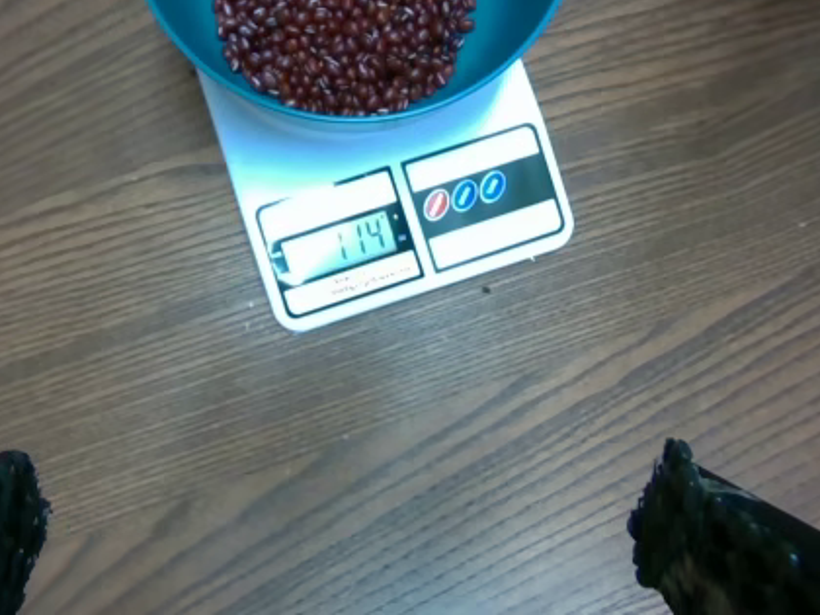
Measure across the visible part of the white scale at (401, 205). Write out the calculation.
Physical span ≈ 15.1 cm
Edge pixels: (241, 206), (541, 115)
Apparent span = √((541 - 241)² + (206 - 115)²) = 313 px
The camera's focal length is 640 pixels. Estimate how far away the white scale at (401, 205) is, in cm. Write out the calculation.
Distance = focal length · physical span / apparent span = 640 · 15.1 / 313 = 30.9 cm
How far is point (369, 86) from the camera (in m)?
0.274
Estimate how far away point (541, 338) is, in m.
0.317
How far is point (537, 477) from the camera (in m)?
0.310
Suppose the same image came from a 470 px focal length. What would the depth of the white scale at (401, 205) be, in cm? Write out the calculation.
Distance = focal length · physical span / apparent span = 470 · 15.1 / 313 = 22.7 cm
